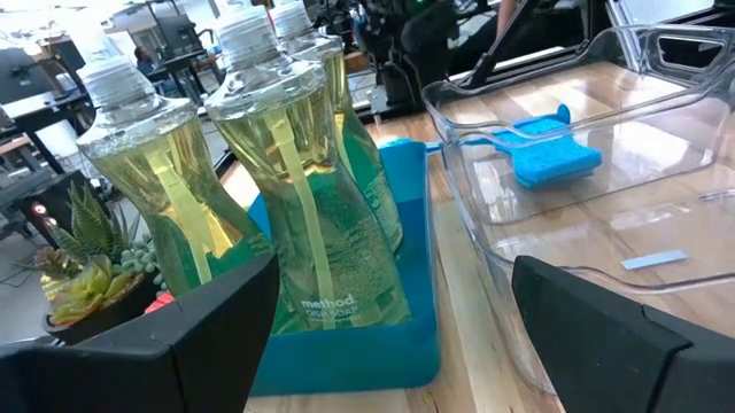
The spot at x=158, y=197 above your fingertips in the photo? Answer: yes
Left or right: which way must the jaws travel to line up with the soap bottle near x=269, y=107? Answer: left
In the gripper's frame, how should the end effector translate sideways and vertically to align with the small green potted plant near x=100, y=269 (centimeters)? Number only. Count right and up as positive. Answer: [-25.7, -11.0]
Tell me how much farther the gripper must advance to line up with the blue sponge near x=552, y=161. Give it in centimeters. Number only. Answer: 28.0
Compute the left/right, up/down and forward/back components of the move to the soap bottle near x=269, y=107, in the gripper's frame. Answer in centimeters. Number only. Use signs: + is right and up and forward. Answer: [-5.6, 4.2, 7.6]
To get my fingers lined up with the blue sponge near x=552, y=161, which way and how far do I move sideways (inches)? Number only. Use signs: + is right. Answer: 7.0
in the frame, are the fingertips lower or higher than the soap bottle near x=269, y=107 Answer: lower
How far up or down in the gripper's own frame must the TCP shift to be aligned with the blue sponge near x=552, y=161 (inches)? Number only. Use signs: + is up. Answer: -1.1
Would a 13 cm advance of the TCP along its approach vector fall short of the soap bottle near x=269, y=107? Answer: no
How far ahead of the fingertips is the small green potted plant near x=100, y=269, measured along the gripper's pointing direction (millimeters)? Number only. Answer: 200
